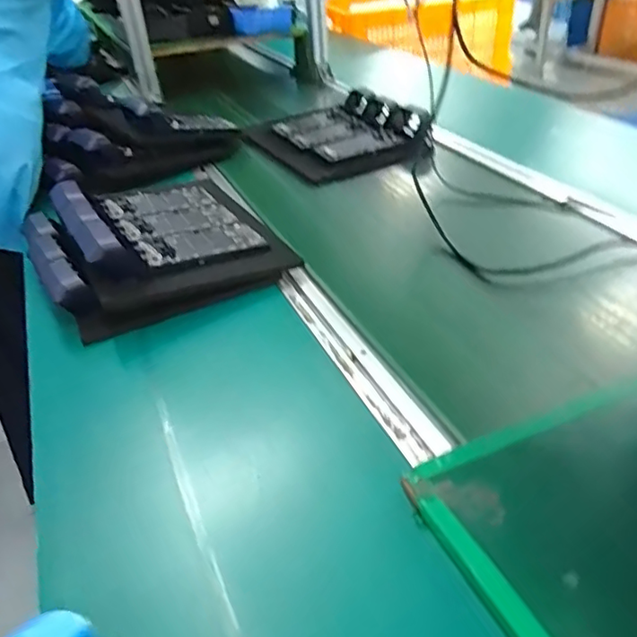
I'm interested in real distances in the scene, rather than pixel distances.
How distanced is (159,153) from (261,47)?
758 millimetres

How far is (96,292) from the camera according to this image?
25.24 inches

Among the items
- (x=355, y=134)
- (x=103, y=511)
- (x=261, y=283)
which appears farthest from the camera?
(x=355, y=134)

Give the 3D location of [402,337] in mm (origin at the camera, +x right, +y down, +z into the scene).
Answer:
(114, 27, 790)

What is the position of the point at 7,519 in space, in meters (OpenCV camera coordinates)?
(-0.743, 0.479, 1.361)

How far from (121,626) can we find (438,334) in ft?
2.082

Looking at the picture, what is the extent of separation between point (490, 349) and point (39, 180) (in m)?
0.770

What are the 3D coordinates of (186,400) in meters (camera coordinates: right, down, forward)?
(-0.183, 0.114, 0.799)

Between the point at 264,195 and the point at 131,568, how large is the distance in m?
0.743

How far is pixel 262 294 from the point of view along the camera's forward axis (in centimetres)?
71.6

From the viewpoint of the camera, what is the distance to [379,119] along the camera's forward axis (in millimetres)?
1210

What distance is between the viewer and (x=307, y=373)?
2.701 feet

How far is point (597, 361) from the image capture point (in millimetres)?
763

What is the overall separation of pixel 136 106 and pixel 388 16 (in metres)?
1.533

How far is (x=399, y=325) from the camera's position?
774mm

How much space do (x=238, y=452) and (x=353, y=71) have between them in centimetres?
170.8

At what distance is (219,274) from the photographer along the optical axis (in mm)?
697

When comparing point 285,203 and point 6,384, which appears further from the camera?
point 285,203

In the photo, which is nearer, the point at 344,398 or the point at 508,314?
the point at 508,314

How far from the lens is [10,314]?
37.03 inches

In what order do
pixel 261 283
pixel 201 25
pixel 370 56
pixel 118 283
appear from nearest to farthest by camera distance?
pixel 118 283 → pixel 261 283 → pixel 201 25 → pixel 370 56

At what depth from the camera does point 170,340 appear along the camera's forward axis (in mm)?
723

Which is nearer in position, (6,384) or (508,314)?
(508,314)
